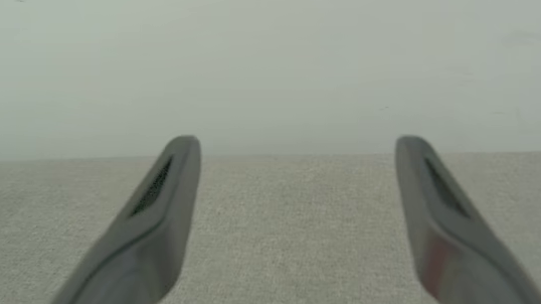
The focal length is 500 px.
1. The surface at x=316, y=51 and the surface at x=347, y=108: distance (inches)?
3.4 inches
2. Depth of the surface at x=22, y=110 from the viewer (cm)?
76.9 centimetres
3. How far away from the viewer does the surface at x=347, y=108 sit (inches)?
25.7 inches
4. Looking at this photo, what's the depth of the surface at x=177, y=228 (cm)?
9.0 centimetres
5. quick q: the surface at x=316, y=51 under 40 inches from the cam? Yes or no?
yes
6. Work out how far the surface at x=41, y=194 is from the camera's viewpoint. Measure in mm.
485 millimetres
